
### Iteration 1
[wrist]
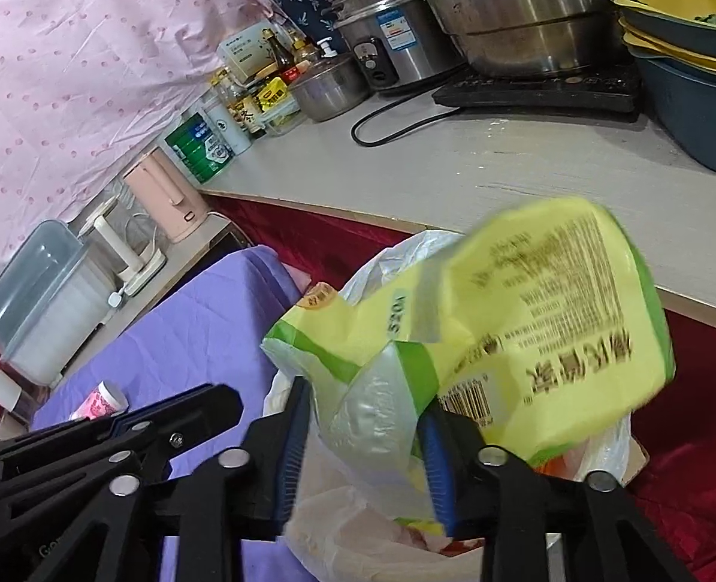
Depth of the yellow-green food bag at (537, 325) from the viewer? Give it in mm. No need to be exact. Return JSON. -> {"answer_mm": 116}
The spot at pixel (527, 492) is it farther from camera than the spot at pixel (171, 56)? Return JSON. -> {"answer": false}
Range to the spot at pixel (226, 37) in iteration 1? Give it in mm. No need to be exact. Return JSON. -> {"answer_mm": 966}
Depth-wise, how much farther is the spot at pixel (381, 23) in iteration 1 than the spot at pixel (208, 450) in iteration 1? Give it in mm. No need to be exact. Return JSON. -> {"answer_mm": 217}

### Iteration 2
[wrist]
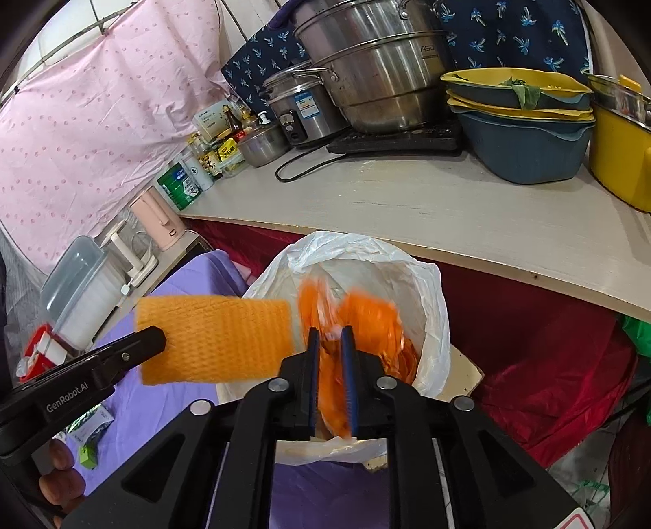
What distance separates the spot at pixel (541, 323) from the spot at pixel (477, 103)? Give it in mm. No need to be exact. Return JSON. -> {"answer_mm": 318}
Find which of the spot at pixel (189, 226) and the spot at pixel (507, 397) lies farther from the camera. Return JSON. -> {"answer": "spot at pixel (189, 226)"}

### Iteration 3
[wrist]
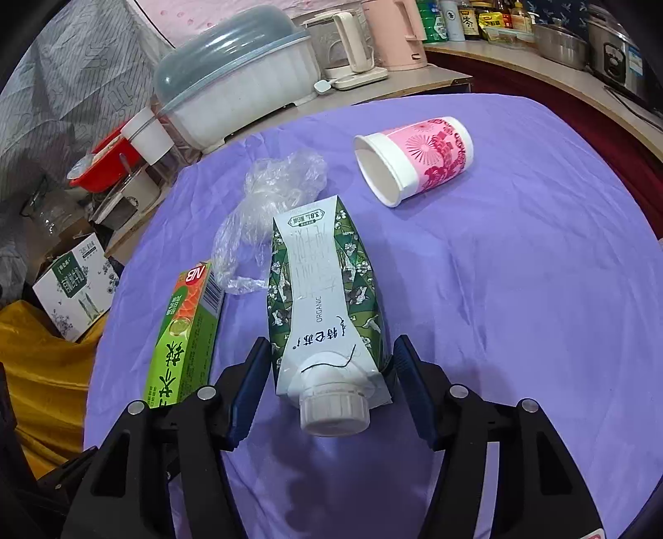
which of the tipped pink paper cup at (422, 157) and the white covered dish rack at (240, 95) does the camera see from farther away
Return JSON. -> {"answer": "white covered dish rack"}

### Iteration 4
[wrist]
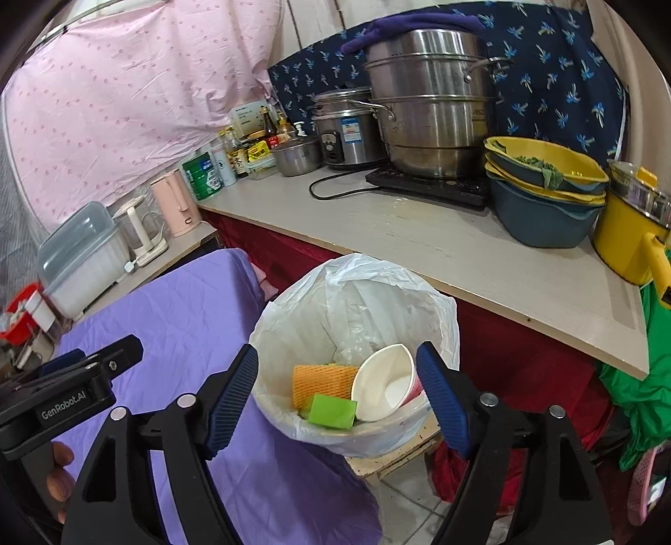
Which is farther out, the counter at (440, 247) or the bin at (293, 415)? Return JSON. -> {"answer": "counter"}
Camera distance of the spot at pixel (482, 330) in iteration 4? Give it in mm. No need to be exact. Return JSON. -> {"answer_mm": 364}
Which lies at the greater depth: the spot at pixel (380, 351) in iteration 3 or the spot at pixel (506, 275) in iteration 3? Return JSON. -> {"answer": "spot at pixel (506, 275) in iteration 3"}
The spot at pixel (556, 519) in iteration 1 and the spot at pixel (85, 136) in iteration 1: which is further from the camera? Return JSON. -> {"answer": "spot at pixel (85, 136) in iteration 1"}
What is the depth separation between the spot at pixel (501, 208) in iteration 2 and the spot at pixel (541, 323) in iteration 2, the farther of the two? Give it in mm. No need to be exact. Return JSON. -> {"answer_mm": 37}
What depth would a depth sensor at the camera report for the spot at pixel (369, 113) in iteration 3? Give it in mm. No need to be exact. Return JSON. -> {"answer_mm": 303}
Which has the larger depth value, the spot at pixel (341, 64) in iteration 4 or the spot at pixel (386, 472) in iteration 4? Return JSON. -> {"answer": "spot at pixel (341, 64) in iteration 4"}
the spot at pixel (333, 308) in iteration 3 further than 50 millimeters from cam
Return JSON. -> {"answer": true}
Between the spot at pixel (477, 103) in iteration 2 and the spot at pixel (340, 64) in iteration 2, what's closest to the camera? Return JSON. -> {"answer": "spot at pixel (477, 103) in iteration 2"}
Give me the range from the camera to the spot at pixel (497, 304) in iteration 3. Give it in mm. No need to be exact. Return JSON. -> {"answer_mm": 129}
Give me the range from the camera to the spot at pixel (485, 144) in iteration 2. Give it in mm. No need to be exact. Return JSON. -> {"answer_mm": 250}
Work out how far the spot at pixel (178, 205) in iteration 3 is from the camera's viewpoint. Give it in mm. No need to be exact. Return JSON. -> {"answer_mm": 331}
